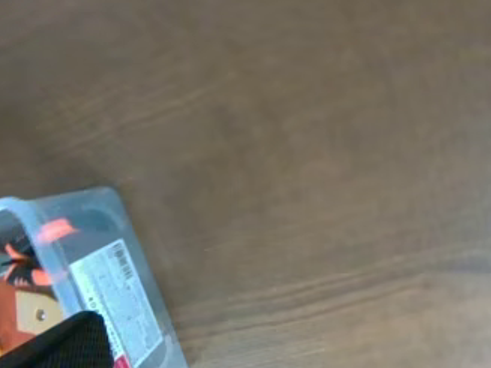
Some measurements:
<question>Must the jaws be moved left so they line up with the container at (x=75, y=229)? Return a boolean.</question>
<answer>True</answer>
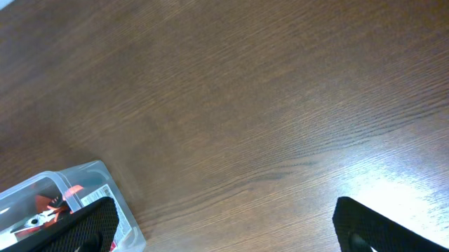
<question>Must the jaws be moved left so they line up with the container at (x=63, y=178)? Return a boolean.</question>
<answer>True</answer>
